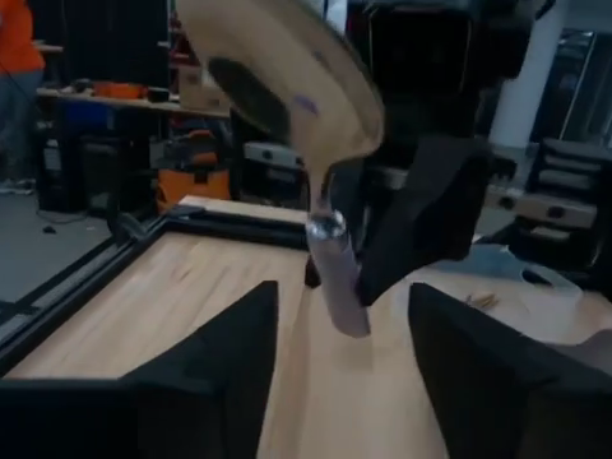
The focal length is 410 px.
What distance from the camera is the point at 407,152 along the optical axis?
202 mm

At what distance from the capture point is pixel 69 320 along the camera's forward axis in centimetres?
46.2

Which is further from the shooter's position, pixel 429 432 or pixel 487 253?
pixel 487 253

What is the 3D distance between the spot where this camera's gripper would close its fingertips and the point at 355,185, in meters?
0.077

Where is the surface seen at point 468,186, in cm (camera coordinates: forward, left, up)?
(17.4, -6.9, 1.8)

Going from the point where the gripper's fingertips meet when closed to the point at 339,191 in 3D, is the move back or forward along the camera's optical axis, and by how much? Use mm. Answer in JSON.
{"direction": "forward", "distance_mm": 62}

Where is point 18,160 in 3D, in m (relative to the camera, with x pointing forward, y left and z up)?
(2.941, 2.035, 0.492)

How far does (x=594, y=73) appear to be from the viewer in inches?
174.60

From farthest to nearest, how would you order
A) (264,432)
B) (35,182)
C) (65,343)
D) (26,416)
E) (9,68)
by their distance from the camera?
1. (35,182)
2. (9,68)
3. (65,343)
4. (264,432)
5. (26,416)

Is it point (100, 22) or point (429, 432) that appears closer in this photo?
point (429, 432)

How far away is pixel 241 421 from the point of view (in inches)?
2.72

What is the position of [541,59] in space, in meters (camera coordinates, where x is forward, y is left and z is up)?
(4.473, -2.593, 1.875)

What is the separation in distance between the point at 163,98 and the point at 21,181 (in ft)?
4.242

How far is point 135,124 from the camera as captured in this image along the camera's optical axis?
291.9 centimetres

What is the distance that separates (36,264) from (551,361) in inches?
101.14

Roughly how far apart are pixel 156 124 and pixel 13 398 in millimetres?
3272

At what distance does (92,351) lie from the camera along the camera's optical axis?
421mm

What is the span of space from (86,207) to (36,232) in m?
0.368

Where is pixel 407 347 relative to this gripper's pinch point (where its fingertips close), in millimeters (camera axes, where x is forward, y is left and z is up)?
(367, -106, -117)

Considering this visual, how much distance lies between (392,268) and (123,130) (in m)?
3.092

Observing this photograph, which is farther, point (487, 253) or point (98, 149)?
point (98, 149)

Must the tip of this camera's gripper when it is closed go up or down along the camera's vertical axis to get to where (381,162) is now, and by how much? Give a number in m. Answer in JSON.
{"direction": "up", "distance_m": 0.053}

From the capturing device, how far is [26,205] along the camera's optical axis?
112.88 inches

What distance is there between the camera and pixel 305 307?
0.533m

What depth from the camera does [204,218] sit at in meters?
0.738

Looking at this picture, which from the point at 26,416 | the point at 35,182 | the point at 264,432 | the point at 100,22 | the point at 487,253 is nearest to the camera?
the point at 26,416

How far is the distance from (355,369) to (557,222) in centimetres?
30.1
